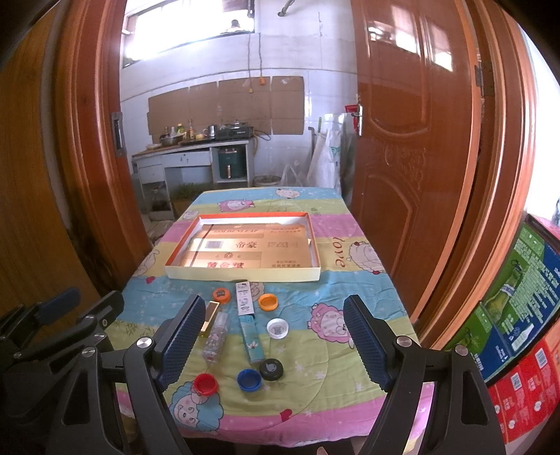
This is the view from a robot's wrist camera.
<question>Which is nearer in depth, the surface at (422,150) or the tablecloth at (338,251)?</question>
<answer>That's the tablecloth at (338,251).</answer>
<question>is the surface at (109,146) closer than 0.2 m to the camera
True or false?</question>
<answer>false</answer>
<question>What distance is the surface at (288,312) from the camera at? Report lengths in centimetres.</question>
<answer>32.8 cm.</answer>
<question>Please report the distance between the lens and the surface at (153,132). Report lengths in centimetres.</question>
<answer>203.6 cm.</answer>
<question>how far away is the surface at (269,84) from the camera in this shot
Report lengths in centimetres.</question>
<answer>Somewhere near 181.1 cm.</answer>
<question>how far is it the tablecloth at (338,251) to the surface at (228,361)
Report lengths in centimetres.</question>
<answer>Roughly 32.3 cm in a straight line.</answer>
